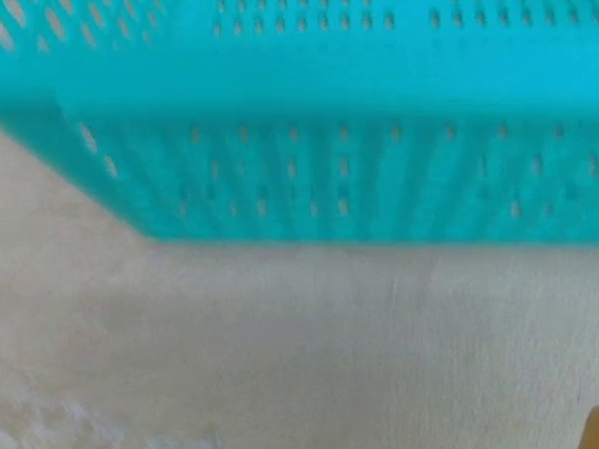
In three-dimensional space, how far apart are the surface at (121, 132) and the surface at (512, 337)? 0.122 m.
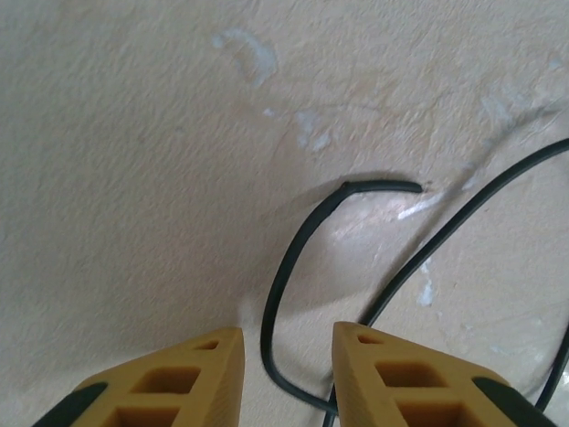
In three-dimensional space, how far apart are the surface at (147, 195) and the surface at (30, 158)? 0.025 m.
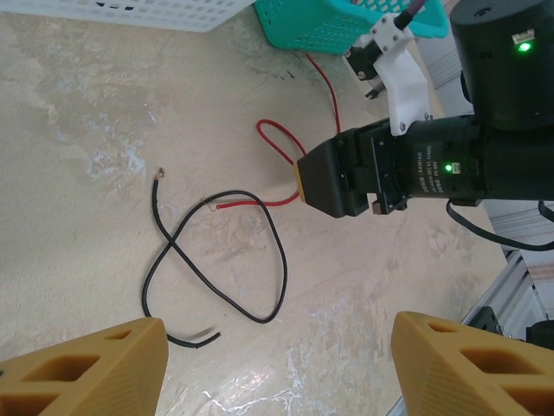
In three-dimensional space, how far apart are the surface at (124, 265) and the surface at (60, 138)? 0.098 m.
